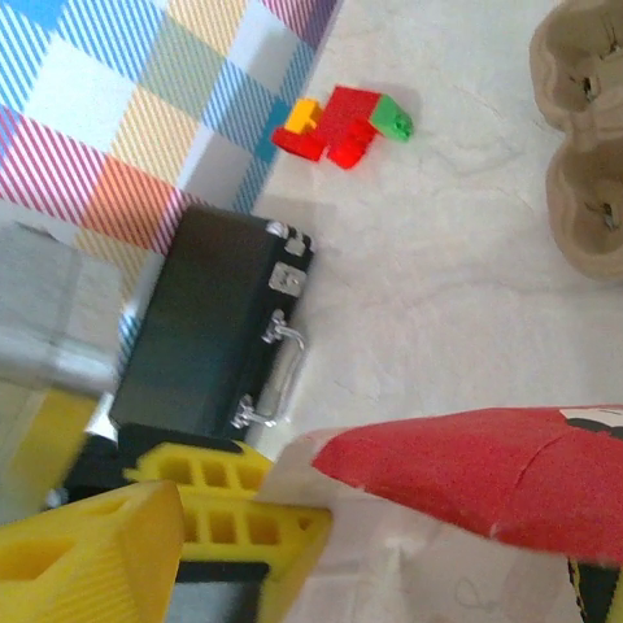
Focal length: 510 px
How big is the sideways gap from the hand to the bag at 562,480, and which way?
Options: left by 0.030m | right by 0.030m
right by 0.030m
